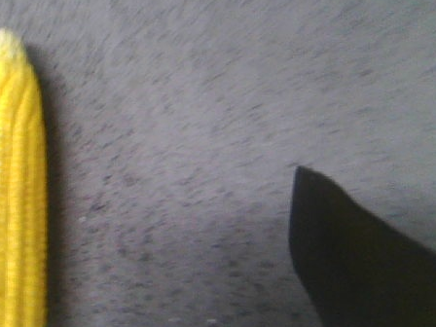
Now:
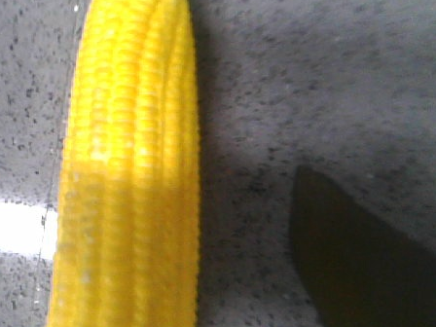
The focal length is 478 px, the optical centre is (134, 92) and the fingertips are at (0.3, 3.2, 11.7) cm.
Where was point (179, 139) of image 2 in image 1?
[24, 158]
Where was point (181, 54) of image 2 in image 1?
[27, 107]
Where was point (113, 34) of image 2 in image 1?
out of view
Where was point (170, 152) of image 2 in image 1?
[16, 165]
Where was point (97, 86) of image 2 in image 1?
out of view
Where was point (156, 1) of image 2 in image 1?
[8, 76]
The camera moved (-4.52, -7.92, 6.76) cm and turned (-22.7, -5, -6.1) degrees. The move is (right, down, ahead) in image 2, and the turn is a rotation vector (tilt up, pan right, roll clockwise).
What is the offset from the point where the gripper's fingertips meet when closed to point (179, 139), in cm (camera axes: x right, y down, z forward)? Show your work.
Same point in image 1: (24, 158)
Lens distortion: small
With the camera's turn undone = (24, 158) rotated by (22.7, 5, 6.1) degrees = (69, -44)
Disparity in y = -44 - 139 = -183 px
Pixels from centre = -44 - 92 = -136 px
Depth = (focal length × move down - pixels from centre × move ahead) / disparity = (478 × (-7.92) - (-136) × 6.76) / (-183) = (-3785.76 - (-919.36)) / (-183) = -2866.4 / (-183) = 15.7 cm
Right of the camera = (x - centre x) × depth / focal length = (179 - 134) × 15.7 / 478 = 1.5 cm
Down from the camera = (y - centre y) × depth / focal length = (139 - 92) × 15.7 / 478 = 1.5 cm
From the fingertips = (right, down, depth) - fingertips = (1.5, 1.5, 15.7) - (0.3, 3.2, 11.7) = (1.2, -1.7, 4.0) cm
Would closing now pinch that exact spot? no
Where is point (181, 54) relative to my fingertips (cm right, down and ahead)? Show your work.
Same point in image 1: (27, 107)
Lens distortion: small
With the camera's turn undone = (27, 107) rotated by (22.7, 5, 6.1) degrees = (74, -99)
Disparity in y = -99 - 54 = -153 px
Pixels from centre = -99 - 92 = -191 px
Depth = (focal length × move down - pixels from centre × move ahead) / disparity = (478 × (-7.92) - (-191) × 6.76) / (-153) = (-3785.76 - (-1291.16)) / (-153) = -2494.6 / (-153) = 16.3 cm
Right of the camera = (x - centre x) × depth / focal length = (181 - 134) × 16.3 / 478 = 1.6 cm
Down from the camera = (y - centre y) × depth / focal length = (54 - 92) × 16.3 / 478 = -1.3 cm
From the fingertips = (right, down, depth) - fingertips = (1.6, -1.3, 16.3) - (0.3, 3.2, 11.7) = (1.3, -4.5, 4.6) cm
Would closing now pinch that exact spot? no
